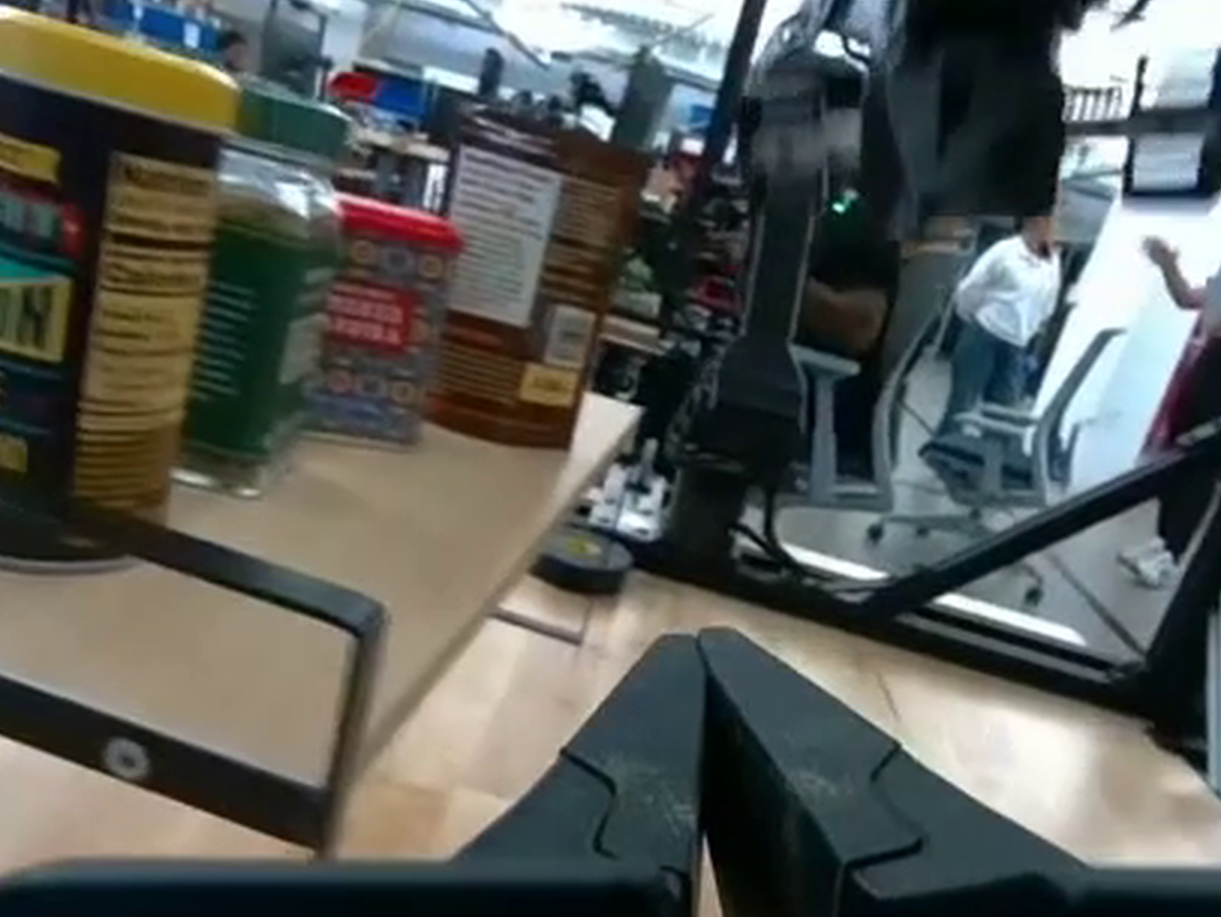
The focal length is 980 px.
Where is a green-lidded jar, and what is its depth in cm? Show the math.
Pixel: (281, 233)
Opposite edges: (241, 495), (297, 96)
Apparent span = √((297 − 241)² + (495 − 96)²) = 403 px
Physical span ≈ 10.9 cm
Distance = focal length × physical span / apparent span = 980 × 10.9 / 403 = 26.5 cm
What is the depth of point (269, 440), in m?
0.28
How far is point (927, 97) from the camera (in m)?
0.35
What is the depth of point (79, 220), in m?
0.19
